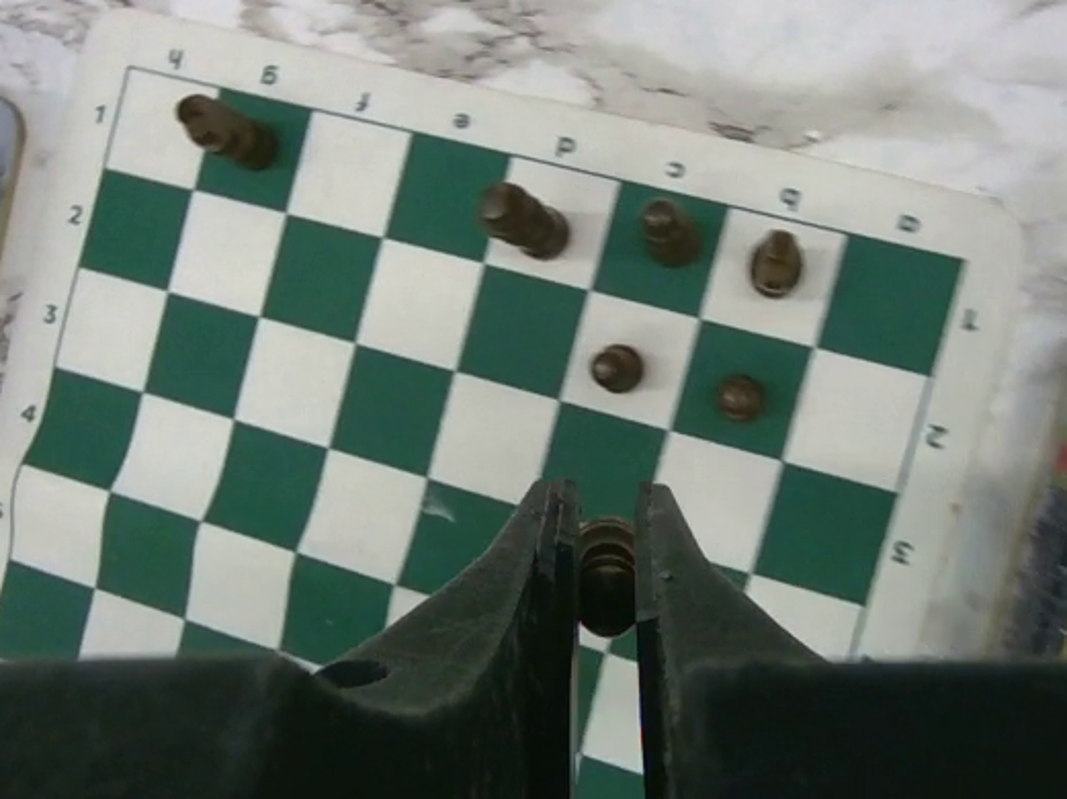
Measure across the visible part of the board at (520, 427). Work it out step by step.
Real span ≈ 33.5 cm
Endpoints: (15, 326), (953, 514)
Span in pixels = √((953 - 15)² + (514 - 326)²) = 957 px
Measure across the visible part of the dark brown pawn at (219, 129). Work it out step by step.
Real span ≈ 3.6 cm
Endpoints: (176, 106), (274, 158)
Span in pixels = √((274 - 176)² + (158 - 106)²) = 111 px
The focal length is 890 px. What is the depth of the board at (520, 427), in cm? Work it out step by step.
Depth = focal length · real span / span in pixels = 890 · 33.5 / 957 = 31.2 cm
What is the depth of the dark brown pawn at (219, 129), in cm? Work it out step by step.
Depth = focal length · real span / span in pixels = 890 · 3.6 / 111 = 28.9 cm
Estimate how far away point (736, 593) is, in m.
0.096
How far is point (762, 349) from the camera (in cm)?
28.2
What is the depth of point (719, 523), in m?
0.284
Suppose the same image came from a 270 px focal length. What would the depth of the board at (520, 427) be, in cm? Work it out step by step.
Depth = focal length · real span / span in pixels = 270 · 33.5 / 957 = 9.5 cm
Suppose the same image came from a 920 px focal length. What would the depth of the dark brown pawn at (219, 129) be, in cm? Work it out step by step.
Depth = focal length · real span / span in pixels = 920 · 3.6 / 111 = 29.8 cm
